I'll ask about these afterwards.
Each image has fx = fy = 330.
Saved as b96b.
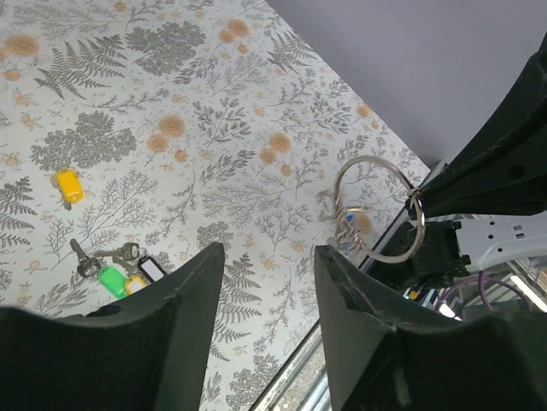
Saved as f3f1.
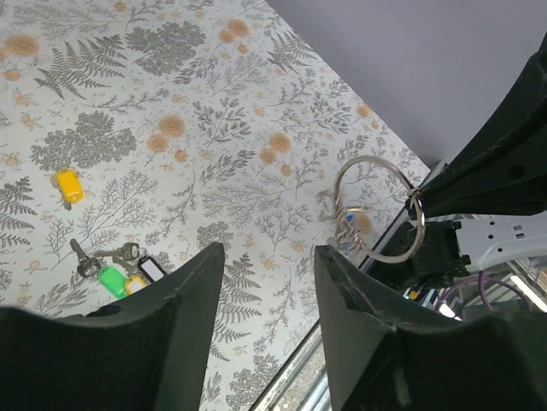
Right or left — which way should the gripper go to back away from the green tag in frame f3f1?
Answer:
right
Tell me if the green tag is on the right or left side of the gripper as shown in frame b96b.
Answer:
left
